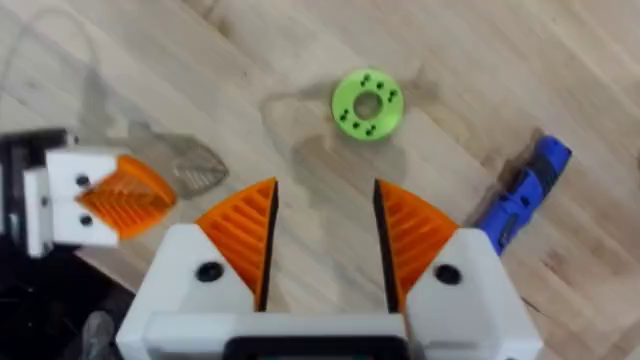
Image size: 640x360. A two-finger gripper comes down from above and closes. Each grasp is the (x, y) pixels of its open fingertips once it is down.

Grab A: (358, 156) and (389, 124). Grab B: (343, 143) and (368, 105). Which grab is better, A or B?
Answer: B

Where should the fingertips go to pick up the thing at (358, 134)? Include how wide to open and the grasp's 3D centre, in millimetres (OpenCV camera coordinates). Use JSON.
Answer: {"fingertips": [[366, 103], [372, 63]], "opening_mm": 49, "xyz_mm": [57, -116, 463]}

